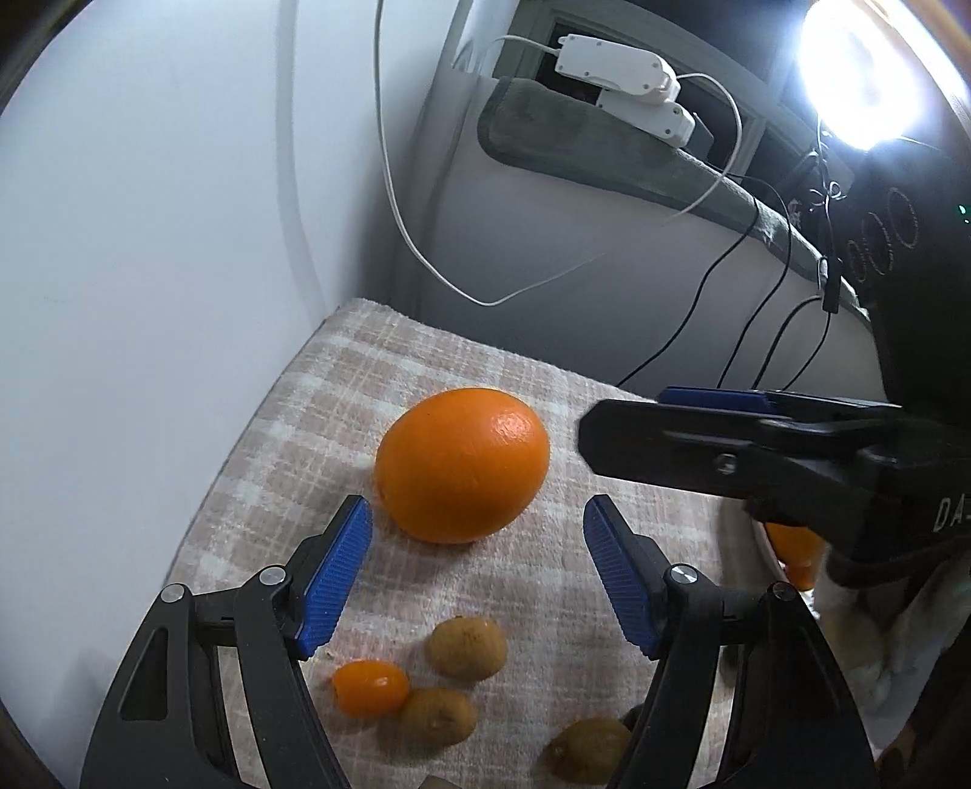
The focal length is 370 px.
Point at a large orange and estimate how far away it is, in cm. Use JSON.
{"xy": [463, 461], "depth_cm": 13.1}
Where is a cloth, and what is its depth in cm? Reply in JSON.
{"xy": [304, 453], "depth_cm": 16.9}
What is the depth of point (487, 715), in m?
0.110
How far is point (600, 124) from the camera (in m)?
0.255
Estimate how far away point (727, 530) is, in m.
0.210
